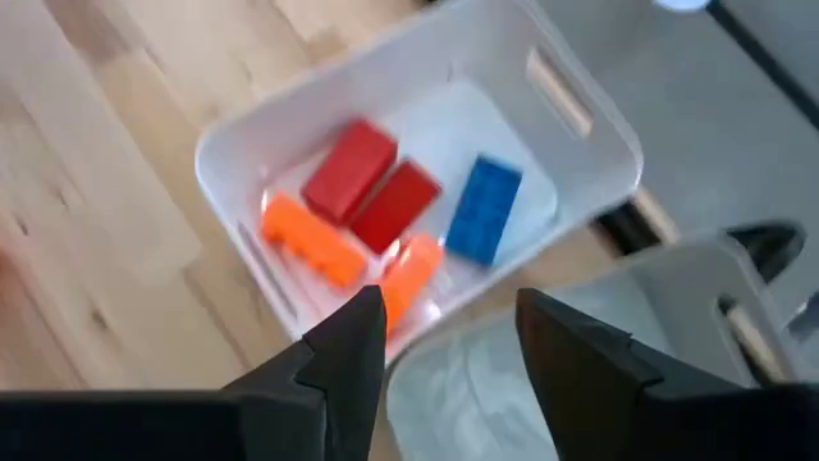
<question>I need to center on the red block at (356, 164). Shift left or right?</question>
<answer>left</answer>
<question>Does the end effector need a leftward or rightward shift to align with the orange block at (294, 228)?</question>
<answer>left</answer>
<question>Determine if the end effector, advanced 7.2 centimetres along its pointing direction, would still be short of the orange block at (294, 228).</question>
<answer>yes</answer>
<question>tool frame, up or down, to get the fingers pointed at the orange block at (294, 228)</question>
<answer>down</answer>
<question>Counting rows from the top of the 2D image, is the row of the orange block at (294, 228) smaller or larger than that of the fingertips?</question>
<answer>smaller</answer>
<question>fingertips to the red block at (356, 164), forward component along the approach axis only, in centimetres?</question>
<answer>14.8 centimetres</answer>
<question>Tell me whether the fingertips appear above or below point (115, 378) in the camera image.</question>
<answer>above</answer>
